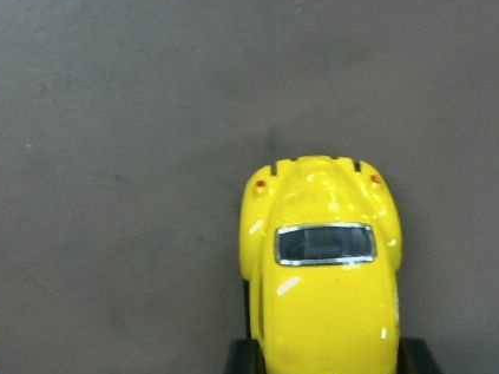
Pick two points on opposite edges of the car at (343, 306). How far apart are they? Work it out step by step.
Real size ≈ 4.0 cm
Opposite edges: (249, 307), (397, 306)
Size in pixels = √((397 - 249)² + (307 - 306)²) = 148 px
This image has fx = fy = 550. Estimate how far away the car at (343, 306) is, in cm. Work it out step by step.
Depth = focal length · real size / size in pixels = 550 · 4.0 / 148 = 14.9 cm
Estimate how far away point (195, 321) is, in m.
0.18
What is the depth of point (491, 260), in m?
0.18
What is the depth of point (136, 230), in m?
0.17
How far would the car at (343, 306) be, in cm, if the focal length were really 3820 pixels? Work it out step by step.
Depth = focal length · real size / size in pixels = 3820 · 4.0 / 148 = 103.2 cm
